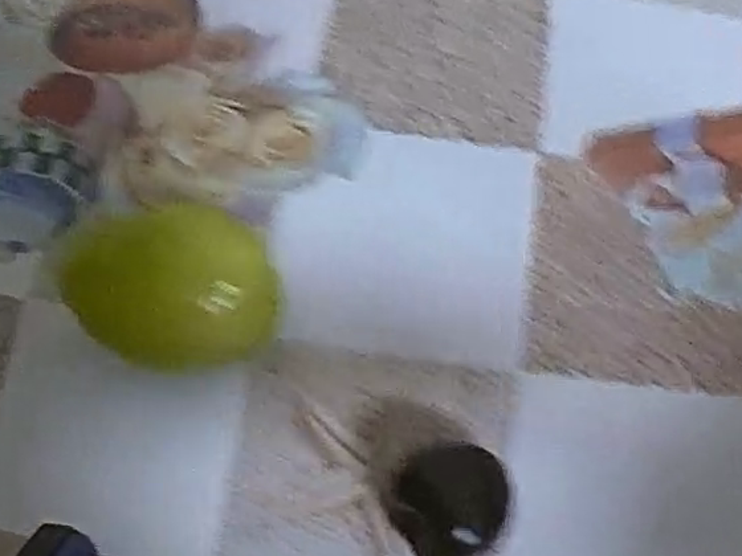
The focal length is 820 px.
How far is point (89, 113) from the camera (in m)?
0.22
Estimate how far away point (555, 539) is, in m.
0.18
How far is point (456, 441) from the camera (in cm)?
18.8
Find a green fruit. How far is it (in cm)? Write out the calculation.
Pixel: (170, 287)
Opposite edges: (154, 205), (182, 374)
Span in pixels = √((182 - 154)² + (374 - 205)²) = 171 px
Physical span ≈ 3.8 cm
Distance from the camera = focal length × physical span / span in pixels = 820 × 3.8 / 171 = 18.2 cm
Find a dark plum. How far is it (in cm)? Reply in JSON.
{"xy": [449, 502], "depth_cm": 16.4}
